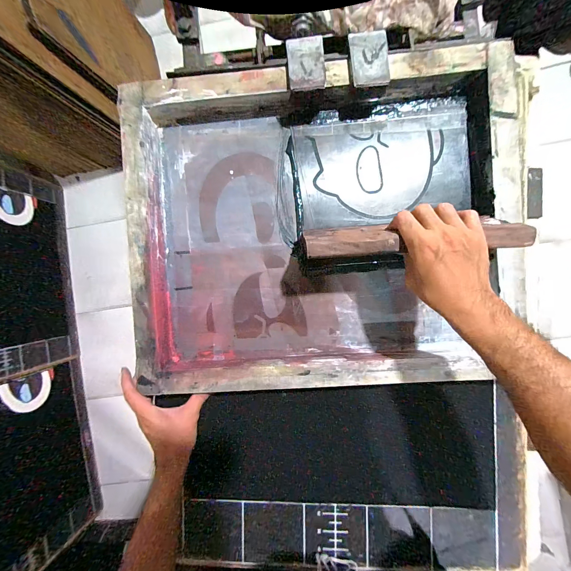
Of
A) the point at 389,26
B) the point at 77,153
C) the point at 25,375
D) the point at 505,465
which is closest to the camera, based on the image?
the point at 389,26

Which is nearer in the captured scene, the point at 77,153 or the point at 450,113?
the point at 450,113

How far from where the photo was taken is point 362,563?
1.416 ft

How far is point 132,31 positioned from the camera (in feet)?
3.582

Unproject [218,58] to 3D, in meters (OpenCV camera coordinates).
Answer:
(-0.118, -0.399, 0.477)

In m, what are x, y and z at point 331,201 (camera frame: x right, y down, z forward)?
(0.074, -0.134, 0.434)

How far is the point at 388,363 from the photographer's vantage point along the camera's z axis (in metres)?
0.397

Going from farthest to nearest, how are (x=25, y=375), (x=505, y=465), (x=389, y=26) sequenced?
(x=25, y=375) > (x=505, y=465) > (x=389, y=26)

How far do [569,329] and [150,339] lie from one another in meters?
1.566

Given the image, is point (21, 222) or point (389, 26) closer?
point (389, 26)

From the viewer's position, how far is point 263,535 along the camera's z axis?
0.443m

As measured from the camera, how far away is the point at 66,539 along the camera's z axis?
1.129m

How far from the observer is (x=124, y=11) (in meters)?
1.064

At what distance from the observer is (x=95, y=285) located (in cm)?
129.3

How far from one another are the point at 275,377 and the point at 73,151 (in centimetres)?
142.6

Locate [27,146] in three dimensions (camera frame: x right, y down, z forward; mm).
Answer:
(-1007, -542, 1058)

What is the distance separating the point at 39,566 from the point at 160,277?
1.445 m

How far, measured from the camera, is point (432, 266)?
0.291 meters

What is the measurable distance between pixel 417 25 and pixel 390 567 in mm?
825

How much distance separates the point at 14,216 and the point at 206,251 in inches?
44.86

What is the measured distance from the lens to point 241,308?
1.437 ft

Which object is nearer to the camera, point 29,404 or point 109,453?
point 29,404

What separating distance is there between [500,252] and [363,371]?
0.258 metres
